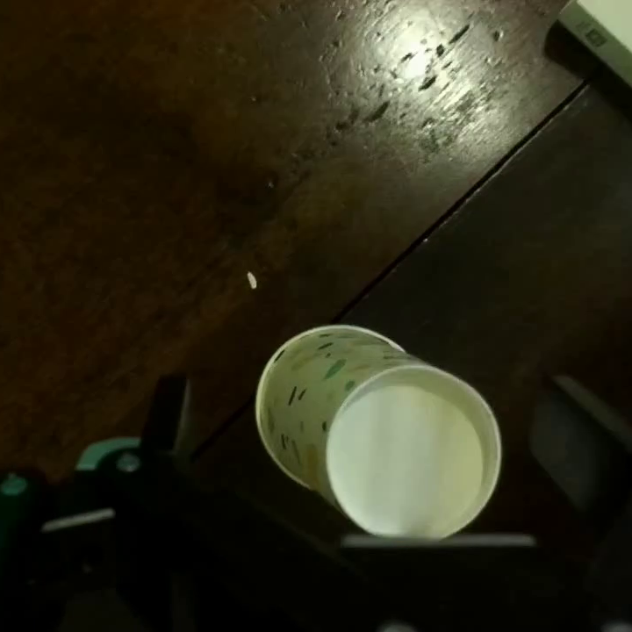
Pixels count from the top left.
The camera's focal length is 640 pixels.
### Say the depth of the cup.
0.215m

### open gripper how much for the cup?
0.056m

